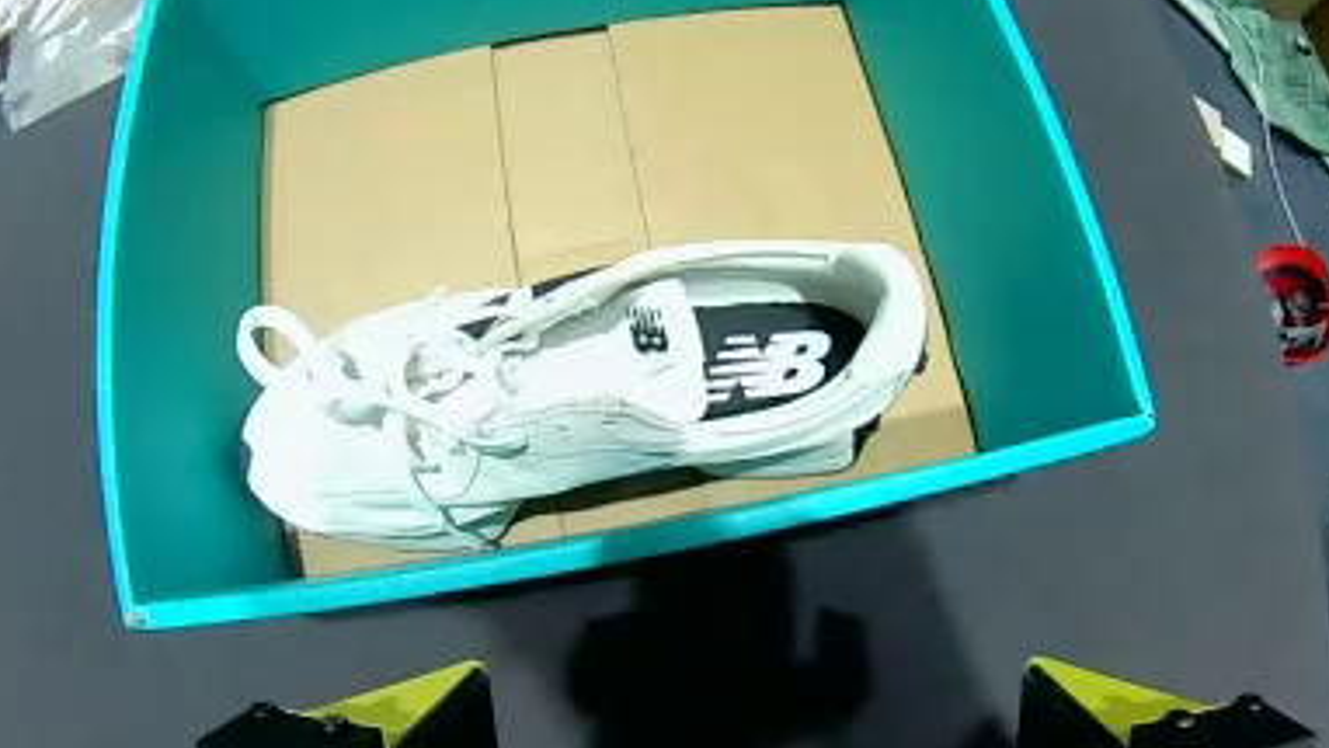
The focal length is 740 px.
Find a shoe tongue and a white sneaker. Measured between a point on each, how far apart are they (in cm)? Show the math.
Shoe tongue: at (638, 356), depth ≈ 25.0 cm
White sneaker: at (443, 412), depth ≈ 23.7 cm
Offset across the image ≈ 6.9 cm
Depth offset = 25.0 − 23.7 = 1.3 cm
Straight-line distance = √(offset across the image² + depth offset²) = √(6.9² + 1.3²) = 7.0 cm
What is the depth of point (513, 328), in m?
0.25
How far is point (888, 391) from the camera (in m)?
0.27
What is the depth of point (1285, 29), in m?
1.54
